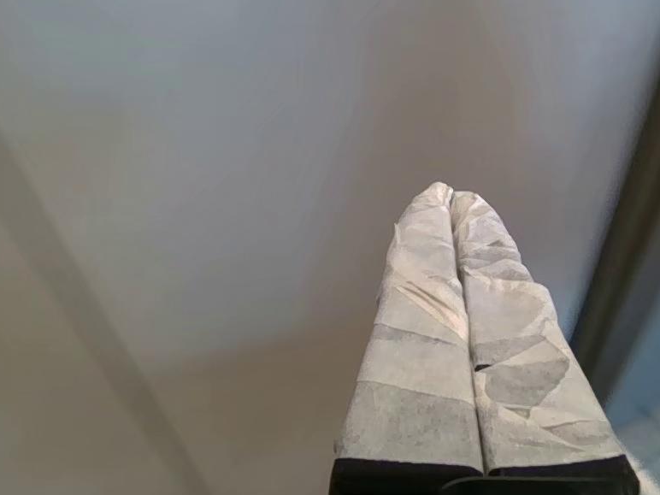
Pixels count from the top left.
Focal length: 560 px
Which is more close to camera, the spot at column 264, row 488 or the beige cabinet door located at column 196, row 138?

the beige cabinet door located at column 196, row 138

Which is more close to camera, the spot at column 455, row 78 or the spot at column 77, row 135?

the spot at column 77, row 135

Which is more close to camera, the spot at column 112, row 127 or the spot at column 280, row 276?

the spot at column 112, row 127

Which is more close to camera, the spot at column 320, row 483 or the spot at column 87, row 33?

the spot at column 87, row 33

Judging from the image, how far is the beige cabinet door located at column 196, row 138 from the spot at column 87, row 33?

8.1 centimetres

Calculate the distance from the spot at column 77, row 135 to the spot at column 264, row 488.

49.9 centimetres

